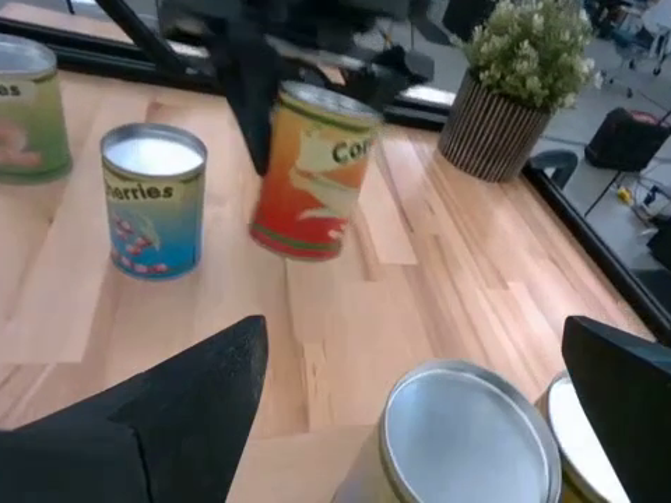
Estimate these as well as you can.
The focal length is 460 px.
Which direction, right or left, do you sweep the corn can located at (580, 440) to get it farther from the gripper, as the camera sees it?

Right.

To crop this photo so the silver-lidded can located at (154, 154) is cut out but the corn can located at (580, 440) stays in, which side should be trimmed: right or left?

Left.

In the camera's view, would moving the gripper a little to the right bring it sideways nearer to the silver-lidded can located at (154, 154)?

No.

Suppose the lens is sharp at the distance of the silver-lidded can located at (154, 154). Is the corn can located at (580, 440) blurry from being behind the focus or in front of the focus?

In front of the focus.

